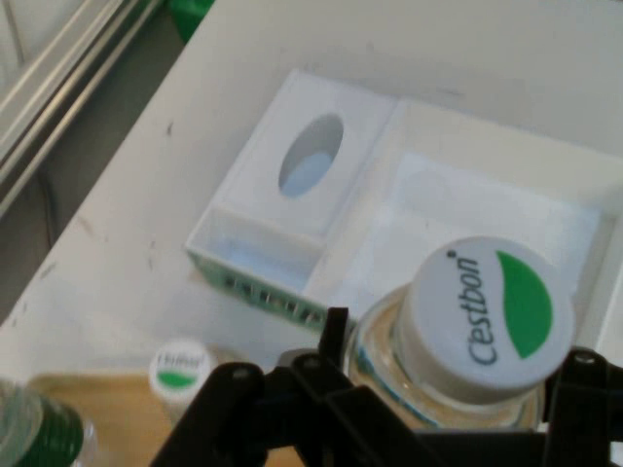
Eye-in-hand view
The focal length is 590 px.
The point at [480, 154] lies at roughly 51.2 cm from the camera.
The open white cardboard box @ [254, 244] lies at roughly 49.7 cm from the camera.
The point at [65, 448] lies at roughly 42.3 cm from the camera.
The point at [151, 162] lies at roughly 59.9 cm from the camera.
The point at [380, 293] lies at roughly 49.8 cm from the camera.
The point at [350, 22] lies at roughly 65.2 cm from the camera.
